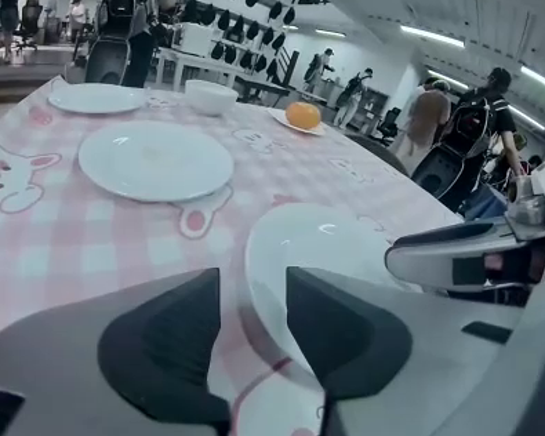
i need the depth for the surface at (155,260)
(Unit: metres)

It's about 0.120m away.

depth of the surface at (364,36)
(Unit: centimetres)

Its depth is about 403.4cm.

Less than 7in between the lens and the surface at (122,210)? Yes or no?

yes

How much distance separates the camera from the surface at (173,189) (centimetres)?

The surface at (173,189) sits about 15.8cm away.

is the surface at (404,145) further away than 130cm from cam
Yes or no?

yes

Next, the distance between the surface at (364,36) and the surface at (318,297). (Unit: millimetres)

approx 6657mm

